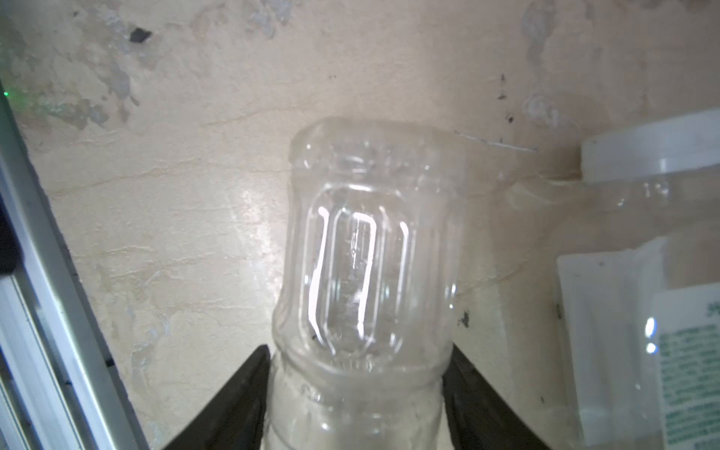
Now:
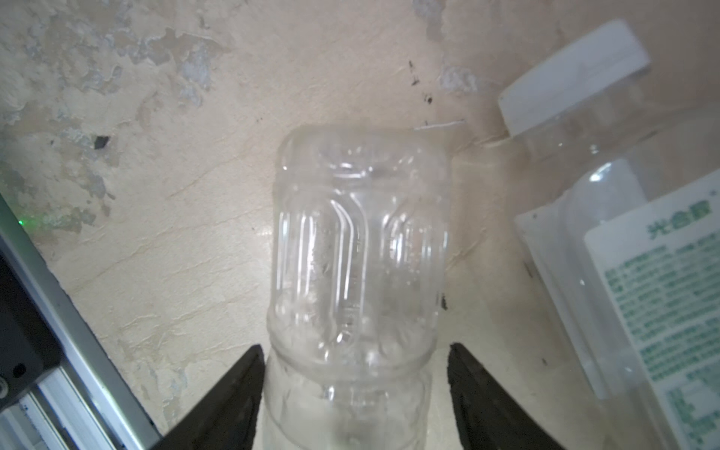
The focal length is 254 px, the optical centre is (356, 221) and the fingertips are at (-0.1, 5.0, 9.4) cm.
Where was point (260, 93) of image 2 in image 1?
[341, 50]
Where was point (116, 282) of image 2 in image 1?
[114, 199]
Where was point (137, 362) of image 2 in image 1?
[115, 295]
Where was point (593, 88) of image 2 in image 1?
[691, 163]
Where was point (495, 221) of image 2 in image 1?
[537, 256]
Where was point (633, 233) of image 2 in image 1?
[695, 306]
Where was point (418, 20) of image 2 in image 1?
[522, 37]
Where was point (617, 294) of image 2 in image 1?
[663, 358]
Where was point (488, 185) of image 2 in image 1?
[541, 219]
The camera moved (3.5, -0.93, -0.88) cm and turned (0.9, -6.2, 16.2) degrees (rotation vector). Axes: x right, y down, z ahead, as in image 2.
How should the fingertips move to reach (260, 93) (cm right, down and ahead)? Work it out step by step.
In image 1: (341, 50)
Lens distortion: small
Corrected for the turn = (341, 50) rotated by (-0.9, 6.2, -16.2) degrees = (323, 64)
Shift in x = 323 - 260 = 63 px
Pixels from centre = 323 - 356 = -33 px
Depth = (focal length * move right - pixels from centre * move ahead) / shift = (254 * 3.5 - (-33) * (-0.88)) / 63 = (889 - 29.04) / 63 = 859.96 / 63 = 13.7 cm
Right of the camera ~ -5.1 cm
Down from the camera ~ -6.5 cm
From the fingertips = (right, down, depth) - fingertips = (-5.1, -6.5, 13.7) - (-0.1, 5.0, 9.4) = (-5.0, -11.5, 4.3) cm
Would the fingertips close on that exact spot? no
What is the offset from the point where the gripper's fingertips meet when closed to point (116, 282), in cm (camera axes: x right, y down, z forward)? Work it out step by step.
In image 1: (114, 199)
Lens distortion: small
Corrected for the turn = (114, 199) rotated by (-0.9, 6.2, -16.2) degrees = (165, 263)
Shift in x = 165 - 116 = 49 px
Pixels from centre = 165 - 356 = -191 px
Depth = (focal length * move right - pixels from centre * move ahead) / shift = (254 * 3.5 - (-191) * (-0.88)) / 49 = (889 - 168.08) / 49 = 720.92 / 49 = 14.7 cm
Right of the camera ~ -13.9 cm
Down from the camera ~ 3.3 cm
From the fingertips = (right, down, depth) - fingertips = (-13.9, 3.3, 14.7) - (-0.1, 5.0, 9.4) = (-13.8, -1.7, 5.3) cm
Would the fingertips close on that exact spot? no
